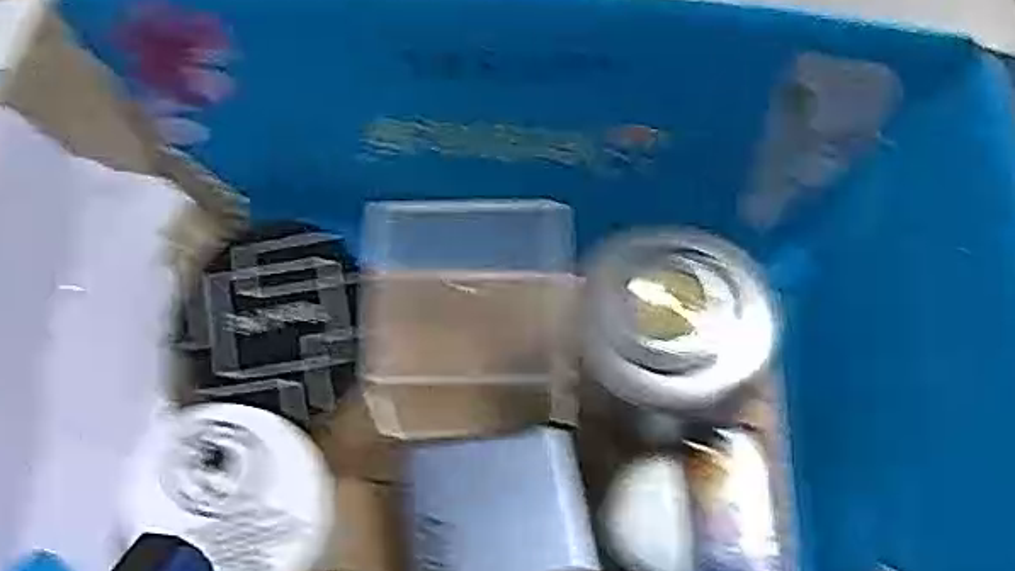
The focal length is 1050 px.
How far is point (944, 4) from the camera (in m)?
0.986
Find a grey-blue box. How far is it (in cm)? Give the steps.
Pixel: (497, 514)
Edge pixels: (401, 527), (585, 501)
Size in pixels = sqrt((585 - 401)^2 + (527 - 501)^2) = 186 px
Physical size ≈ 6.1 cm
Distance = focal length * physical size / size in pixels = 1050 * 6.1 / 186 = 34.4 cm
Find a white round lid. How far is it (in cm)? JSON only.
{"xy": [225, 491], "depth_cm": 30.8}
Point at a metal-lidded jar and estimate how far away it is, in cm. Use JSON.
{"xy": [680, 311], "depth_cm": 34.4}
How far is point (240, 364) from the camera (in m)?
0.344
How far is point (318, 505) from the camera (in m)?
0.312
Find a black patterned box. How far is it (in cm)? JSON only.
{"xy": [276, 311], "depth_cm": 35.3}
